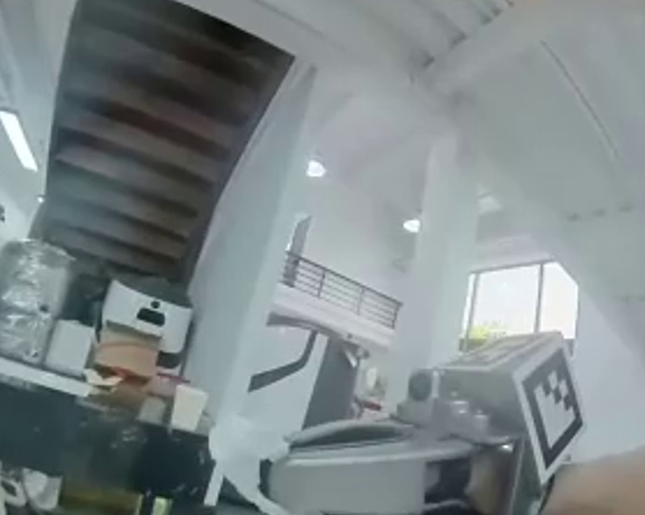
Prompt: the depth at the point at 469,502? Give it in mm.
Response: Around 153 mm

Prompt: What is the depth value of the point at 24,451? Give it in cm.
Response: Around 40.3 cm

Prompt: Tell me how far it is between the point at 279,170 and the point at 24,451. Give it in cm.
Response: Around 153.9 cm

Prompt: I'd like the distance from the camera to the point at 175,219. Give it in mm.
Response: Around 2560 mm

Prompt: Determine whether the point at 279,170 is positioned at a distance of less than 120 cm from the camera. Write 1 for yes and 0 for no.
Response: 0

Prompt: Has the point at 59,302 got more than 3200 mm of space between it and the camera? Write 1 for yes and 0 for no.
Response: 0

